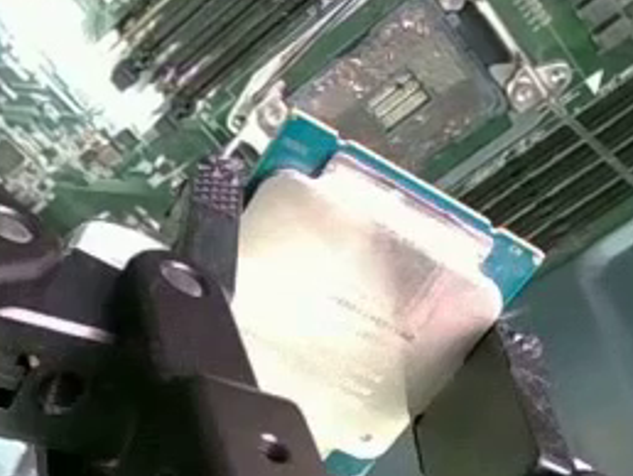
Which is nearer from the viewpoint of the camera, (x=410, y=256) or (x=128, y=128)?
(x=410, y=256)

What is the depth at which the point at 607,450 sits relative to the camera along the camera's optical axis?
28.8 centimetres

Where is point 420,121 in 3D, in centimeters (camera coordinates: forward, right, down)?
(34.7, 3.6, -3.9)

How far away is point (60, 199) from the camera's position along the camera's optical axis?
36.2cm

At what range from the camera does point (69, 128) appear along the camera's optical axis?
1.147 ft

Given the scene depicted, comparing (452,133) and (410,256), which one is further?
(452,133)

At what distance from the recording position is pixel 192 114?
0.346m

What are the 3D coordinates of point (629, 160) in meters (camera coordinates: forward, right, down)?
(0.355, 0.110, -0.026)

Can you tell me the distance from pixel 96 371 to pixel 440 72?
0.255 metres

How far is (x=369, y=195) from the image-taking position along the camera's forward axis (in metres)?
0.141

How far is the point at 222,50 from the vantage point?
33.6cm

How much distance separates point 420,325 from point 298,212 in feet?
0.087

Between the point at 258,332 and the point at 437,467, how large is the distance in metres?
0.034

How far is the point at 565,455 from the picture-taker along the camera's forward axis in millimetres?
128

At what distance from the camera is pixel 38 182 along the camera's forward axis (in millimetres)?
358

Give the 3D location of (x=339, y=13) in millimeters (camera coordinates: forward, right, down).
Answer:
(331, 7, -72)

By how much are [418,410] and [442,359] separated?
0.41 inches

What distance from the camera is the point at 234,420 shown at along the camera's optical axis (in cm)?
8.6
